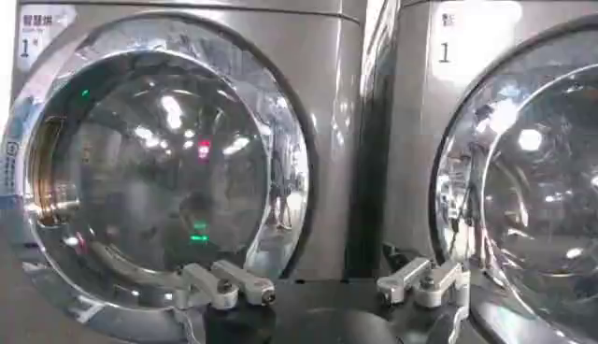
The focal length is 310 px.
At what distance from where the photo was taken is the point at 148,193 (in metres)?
0.60

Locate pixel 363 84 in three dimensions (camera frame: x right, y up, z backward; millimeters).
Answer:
(126, 187, -621)

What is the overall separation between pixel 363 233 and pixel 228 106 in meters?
0.37

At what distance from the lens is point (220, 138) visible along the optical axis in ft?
1.93

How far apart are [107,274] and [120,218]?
10.9 cm

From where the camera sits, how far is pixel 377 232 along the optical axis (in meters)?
0.61

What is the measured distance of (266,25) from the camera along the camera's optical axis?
0.58m

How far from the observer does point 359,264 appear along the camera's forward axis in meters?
0.63

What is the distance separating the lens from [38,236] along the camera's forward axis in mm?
549

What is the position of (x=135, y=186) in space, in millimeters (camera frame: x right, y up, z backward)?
(-329, -19, -599)

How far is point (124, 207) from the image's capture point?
1.974ft

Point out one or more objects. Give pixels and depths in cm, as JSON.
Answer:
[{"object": "dryer door", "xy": [158, 167], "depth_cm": 59.5}]

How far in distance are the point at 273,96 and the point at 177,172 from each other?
23.9 cm

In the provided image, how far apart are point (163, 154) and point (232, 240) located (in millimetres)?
214

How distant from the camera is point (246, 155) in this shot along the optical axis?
582 millimetres
